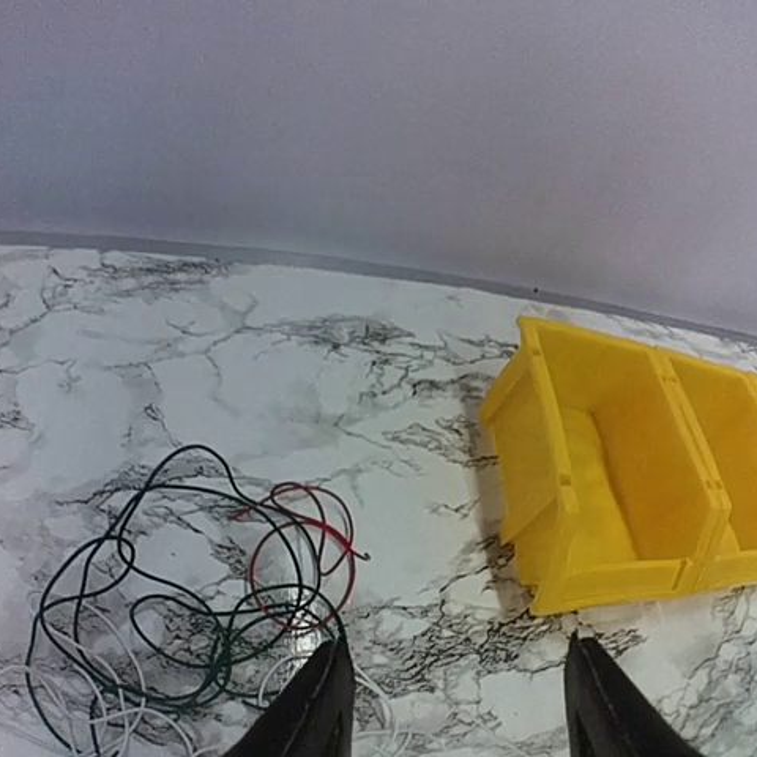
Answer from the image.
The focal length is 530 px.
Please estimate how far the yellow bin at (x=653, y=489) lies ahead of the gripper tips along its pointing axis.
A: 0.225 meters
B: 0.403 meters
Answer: A
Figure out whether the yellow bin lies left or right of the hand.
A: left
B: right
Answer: B
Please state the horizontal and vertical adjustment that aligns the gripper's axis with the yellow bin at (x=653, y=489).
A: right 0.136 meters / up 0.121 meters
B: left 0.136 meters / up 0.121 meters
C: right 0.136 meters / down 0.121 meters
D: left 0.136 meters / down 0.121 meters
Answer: C
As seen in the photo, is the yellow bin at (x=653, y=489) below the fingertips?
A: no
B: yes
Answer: A
